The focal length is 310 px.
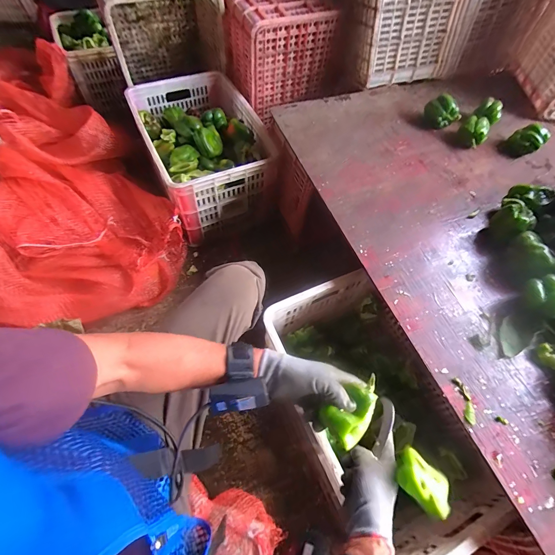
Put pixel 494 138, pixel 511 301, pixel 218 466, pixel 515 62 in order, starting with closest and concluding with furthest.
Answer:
pixel 511 301, pixel 218 466, pixel 494 138, pixel 515 62

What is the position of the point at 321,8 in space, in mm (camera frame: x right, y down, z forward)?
(136, -827, 963)

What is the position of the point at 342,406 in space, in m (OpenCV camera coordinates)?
(0.083, 0.164, 0.399)

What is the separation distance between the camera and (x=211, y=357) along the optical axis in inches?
15.85

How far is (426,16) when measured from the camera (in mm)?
926

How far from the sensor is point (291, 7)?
968mm

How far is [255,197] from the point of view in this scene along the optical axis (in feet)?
3.309

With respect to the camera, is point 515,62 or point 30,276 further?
point 515,62

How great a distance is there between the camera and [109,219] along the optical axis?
97.3 cm

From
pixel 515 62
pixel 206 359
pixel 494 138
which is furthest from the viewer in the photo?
pixel 515 62

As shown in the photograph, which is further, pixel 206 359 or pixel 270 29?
pixel 270 29

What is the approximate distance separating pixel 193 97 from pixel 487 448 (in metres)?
1.404

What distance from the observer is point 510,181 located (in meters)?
0.843

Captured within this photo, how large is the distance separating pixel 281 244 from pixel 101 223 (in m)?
0.582

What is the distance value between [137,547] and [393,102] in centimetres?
119.5

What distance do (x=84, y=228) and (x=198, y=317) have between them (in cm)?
63.3

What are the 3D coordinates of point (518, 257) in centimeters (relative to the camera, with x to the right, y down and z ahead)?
(51.2, -4.2, 66.5)

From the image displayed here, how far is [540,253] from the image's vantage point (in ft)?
2.067

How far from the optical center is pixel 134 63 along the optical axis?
137.0 cm

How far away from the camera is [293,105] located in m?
0.962

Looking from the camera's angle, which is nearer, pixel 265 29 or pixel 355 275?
pixel 355 275

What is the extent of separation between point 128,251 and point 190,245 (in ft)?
0.692

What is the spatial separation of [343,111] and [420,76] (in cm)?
34.5
